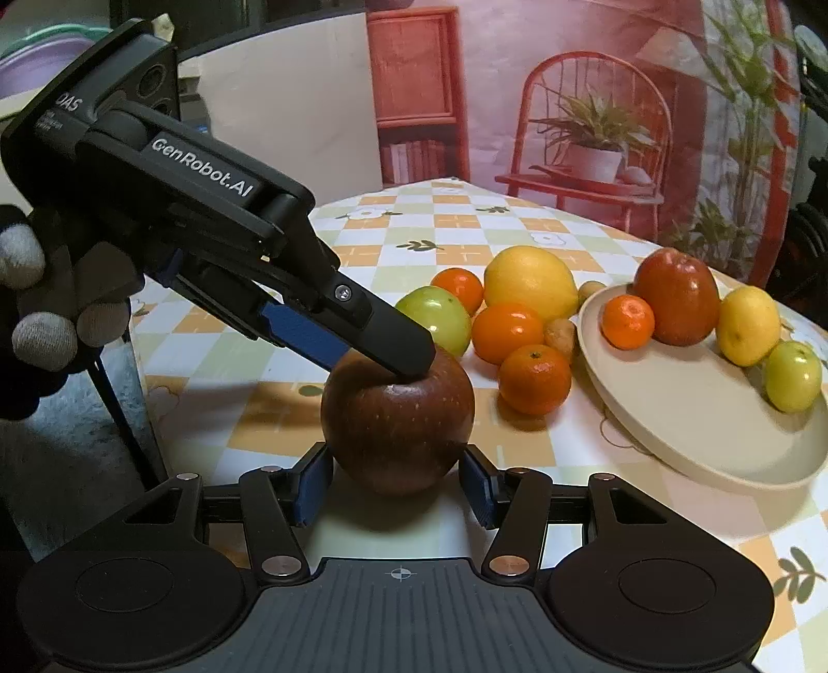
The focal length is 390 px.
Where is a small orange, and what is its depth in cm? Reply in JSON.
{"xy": [536, 377], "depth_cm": 17.6}
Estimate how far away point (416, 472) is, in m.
0.12
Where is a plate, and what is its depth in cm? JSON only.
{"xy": [694, 410], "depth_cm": 17.3}
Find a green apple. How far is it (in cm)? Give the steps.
Location: (432, 307)
Opposite edges: (413, 291), (469, 341)
Span in the image = √((469 − 413)² + (341 − 291)²) = 75 px
Real span ≈ 4.2 cm
Depth = focal length × real span / span in the image = 390 × 4.2 / 75 = 21.8 cm
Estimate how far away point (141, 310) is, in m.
0.33
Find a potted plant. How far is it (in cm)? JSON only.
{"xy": [599, 129], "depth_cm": 69.3}
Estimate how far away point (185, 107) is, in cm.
89.9
